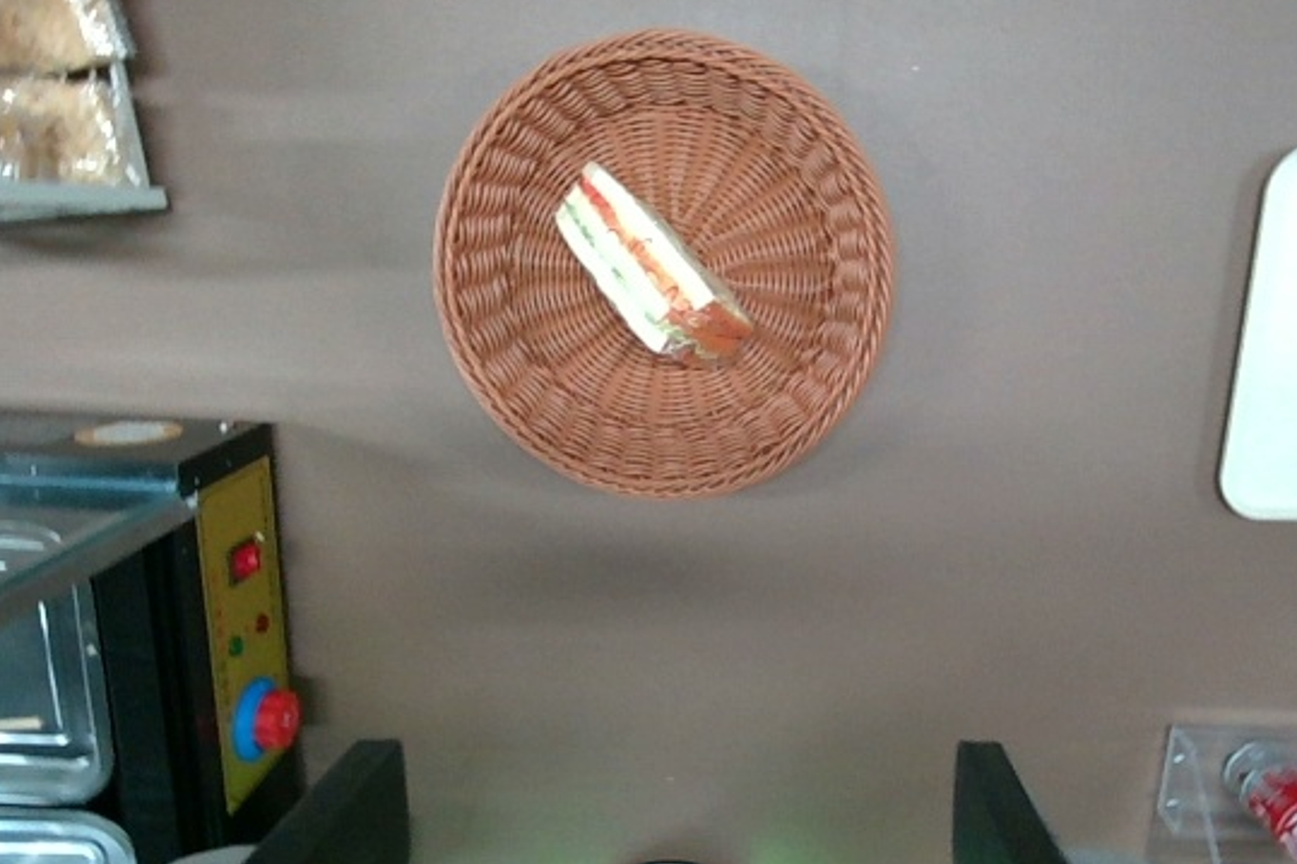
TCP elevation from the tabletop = 51 centimeters.
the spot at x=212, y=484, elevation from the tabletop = 9 centimeters.
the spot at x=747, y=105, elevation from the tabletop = 3 centimeters.
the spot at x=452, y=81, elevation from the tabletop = 0 centimeters.
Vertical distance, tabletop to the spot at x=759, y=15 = 0 centimeters.
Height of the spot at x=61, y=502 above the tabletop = 13 centimeters.
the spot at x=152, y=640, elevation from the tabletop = 14 centimeters.
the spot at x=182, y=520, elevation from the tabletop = 13 centimeters.
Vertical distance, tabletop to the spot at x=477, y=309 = 4 centimeters.
